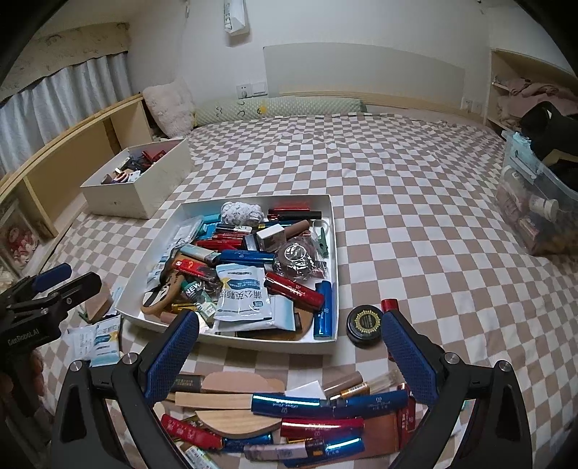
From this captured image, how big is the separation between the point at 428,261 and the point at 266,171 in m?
0.445

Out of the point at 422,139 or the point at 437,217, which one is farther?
the point at 422,139

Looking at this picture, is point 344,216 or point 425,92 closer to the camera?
point 344,216

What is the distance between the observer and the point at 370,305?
26.0cm

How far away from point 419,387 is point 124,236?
60.1 centimetres

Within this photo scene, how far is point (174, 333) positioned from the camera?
3.29 inches

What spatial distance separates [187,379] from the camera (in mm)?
207

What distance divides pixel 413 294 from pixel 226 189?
0.476 metres

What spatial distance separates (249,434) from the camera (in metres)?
0.160

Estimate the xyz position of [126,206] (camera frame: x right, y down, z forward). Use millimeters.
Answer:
(-436, -112, 466)

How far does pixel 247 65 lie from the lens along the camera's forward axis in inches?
34.58

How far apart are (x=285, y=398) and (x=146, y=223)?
508 millimetres

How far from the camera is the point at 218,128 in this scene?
92.5 centimetres

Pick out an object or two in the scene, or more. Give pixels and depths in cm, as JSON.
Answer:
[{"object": "red tube", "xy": [322, 429], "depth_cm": 15.8}, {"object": "round black tin", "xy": [365, 323], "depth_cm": 24.4}]

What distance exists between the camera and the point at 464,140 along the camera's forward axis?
681mm

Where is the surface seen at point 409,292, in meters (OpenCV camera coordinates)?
(0.168, 0.062, 0.280)

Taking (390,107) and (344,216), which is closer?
(344,216)

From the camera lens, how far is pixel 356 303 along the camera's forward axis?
11.16 inches
